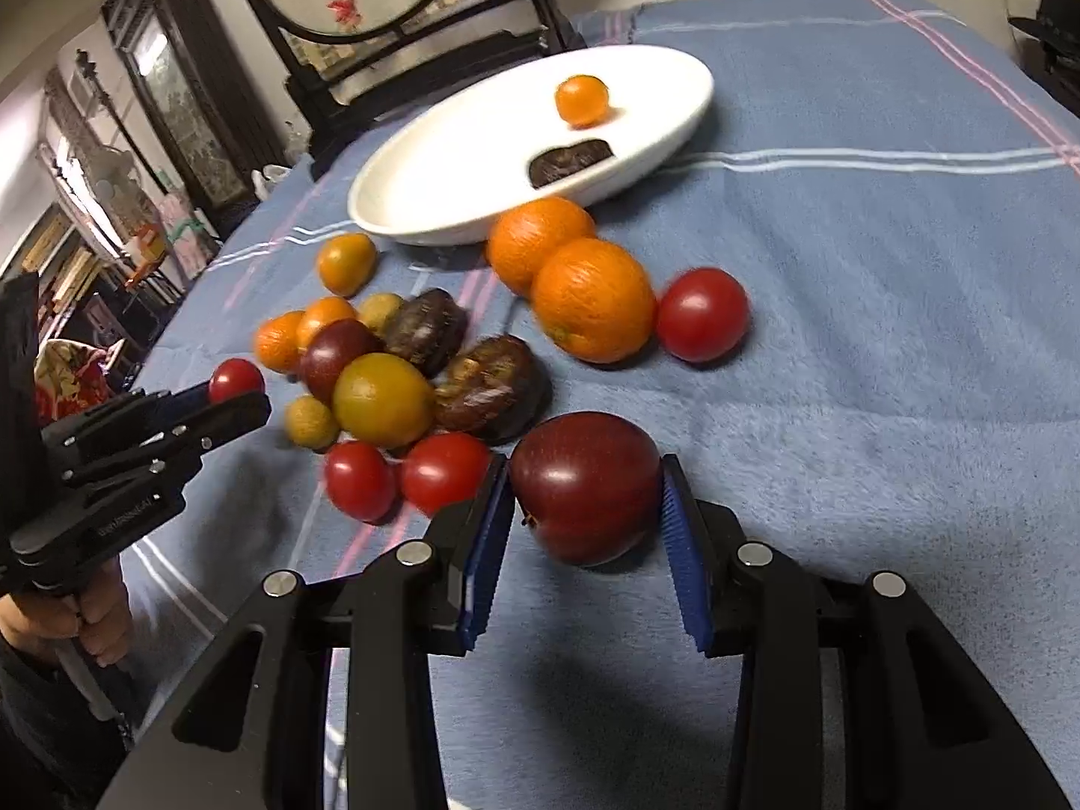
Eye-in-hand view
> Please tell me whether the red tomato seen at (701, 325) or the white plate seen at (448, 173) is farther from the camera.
The white plate is more distant.
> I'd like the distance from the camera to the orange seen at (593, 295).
Somewhere near 14.2 cm.
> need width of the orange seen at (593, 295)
It measures about 4.2 cm.
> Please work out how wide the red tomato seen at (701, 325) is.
About 2.8 cm across.
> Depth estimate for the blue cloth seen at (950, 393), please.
That's 11.2 cm.
